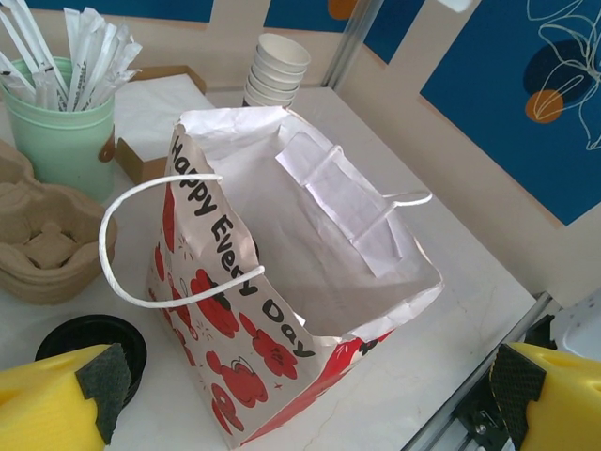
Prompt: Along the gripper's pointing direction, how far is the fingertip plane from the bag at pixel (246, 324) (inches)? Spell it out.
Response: Five inches.

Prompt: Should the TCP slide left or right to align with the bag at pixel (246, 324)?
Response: Left.

